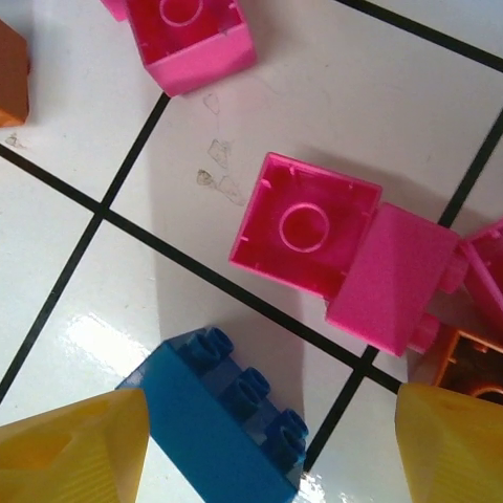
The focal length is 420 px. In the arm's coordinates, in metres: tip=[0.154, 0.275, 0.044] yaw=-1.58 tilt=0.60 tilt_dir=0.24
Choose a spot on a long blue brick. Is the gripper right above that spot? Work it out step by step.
Long blue brick: at (230, 414)
Spot straight below the gripper: (287, 380)
Error right in the image ~ -0.011 m
Error up in the image ~ -0.003 m
Image right, in the arm's axes = (cos(yaw), sin(yaw)) = (cos(-1.58), sin(-1.58)) = (-0.009, -1.000)
Image up, in the arm's axes = (-sin(yaw), cos(yaw)) = (1.000, -0.009)
Move = error right * image right + error up * image up = -0.011 * (-0.009, -1.000) + (-0.003) * (1.000, -0.009) = (-0.003, 0.011) m
New position = tip + move = (0.154, 0.275) + (-0.003, 0.011) = (0.151, 0.286) m
Distance to move = sqrt((-0.003)**2 + 0.011**2) = 0.011 m
Lined up (within 0.02 m)? 0.011 < 0.02, so yes
